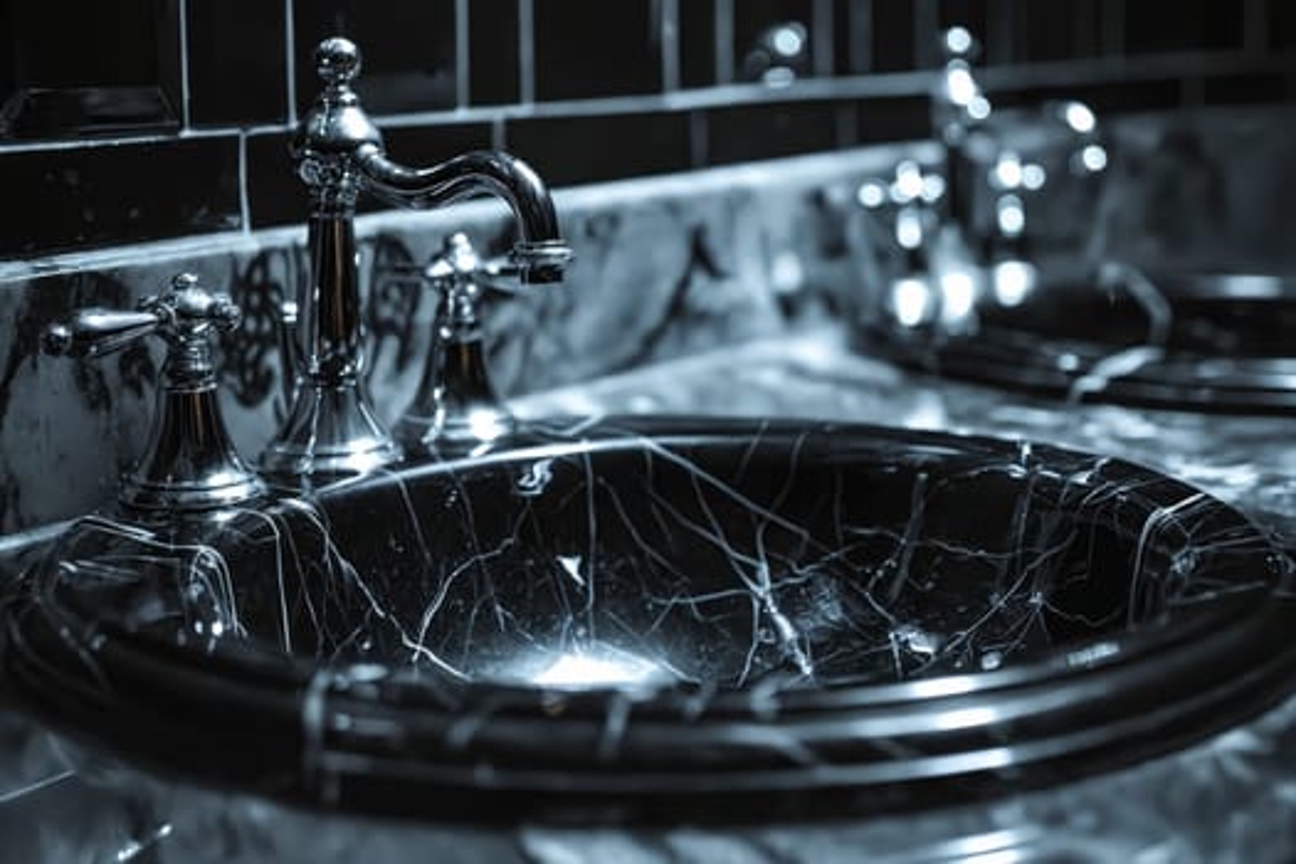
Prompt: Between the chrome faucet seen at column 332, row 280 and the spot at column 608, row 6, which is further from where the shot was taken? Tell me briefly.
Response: I think the spot at column 608, row 6.

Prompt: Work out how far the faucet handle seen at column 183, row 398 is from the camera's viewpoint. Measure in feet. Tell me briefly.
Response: Roughly 3.9 ft from the viewpoint.

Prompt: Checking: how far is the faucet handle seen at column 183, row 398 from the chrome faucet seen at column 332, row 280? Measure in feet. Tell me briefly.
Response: Roughly 0.3 ft in a straight line.

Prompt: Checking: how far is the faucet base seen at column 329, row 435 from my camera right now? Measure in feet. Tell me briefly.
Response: I'd estimate 4.1 ft.

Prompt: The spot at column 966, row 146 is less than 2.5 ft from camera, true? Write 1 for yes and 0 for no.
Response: 0

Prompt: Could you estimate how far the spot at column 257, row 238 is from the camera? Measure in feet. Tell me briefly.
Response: The depth is 4.3 ft.

